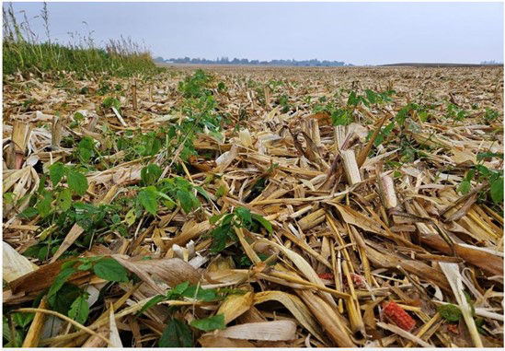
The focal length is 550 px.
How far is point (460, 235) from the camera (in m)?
1.11
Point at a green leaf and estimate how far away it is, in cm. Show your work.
Pixel: (110, 271)
Edge pixels: (95, 264), (127, 276)
Apparent size = √((127 - 95)² + (276 - 264)²) = 34 px
Actual size ≈ 5.7 cm
Distance from the camera = focal length · actual size / apparent size = 550 · 5.7 / 34 = 92.2 cm
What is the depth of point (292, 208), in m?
1.23
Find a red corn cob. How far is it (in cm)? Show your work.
Pixel: (398, 316)
Edge pixels: (384, 304), (413, 327)
Apparent size = √((413 - 384)² + (327 - 304)²) = 37 px
Actual size ≈ 6.1 cm
Distance from the camera = focal length · actual size / apparent size = 550 · 6.1 / 37 = 90.7 cm
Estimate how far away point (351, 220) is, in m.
1.15
